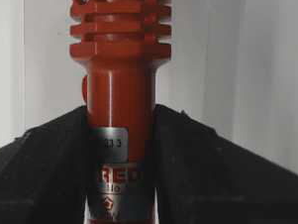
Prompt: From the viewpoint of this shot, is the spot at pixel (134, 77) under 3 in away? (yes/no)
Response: No

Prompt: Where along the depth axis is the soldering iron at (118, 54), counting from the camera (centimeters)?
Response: ~14.3 cm

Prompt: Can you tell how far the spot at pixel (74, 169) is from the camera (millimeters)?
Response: ~124 mm

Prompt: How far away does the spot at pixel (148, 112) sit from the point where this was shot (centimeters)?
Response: ~14.9 cm

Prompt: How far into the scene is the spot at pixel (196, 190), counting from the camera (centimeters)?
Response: ~9.1 cm

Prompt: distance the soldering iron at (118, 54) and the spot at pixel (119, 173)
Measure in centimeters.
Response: ~2.7 cm

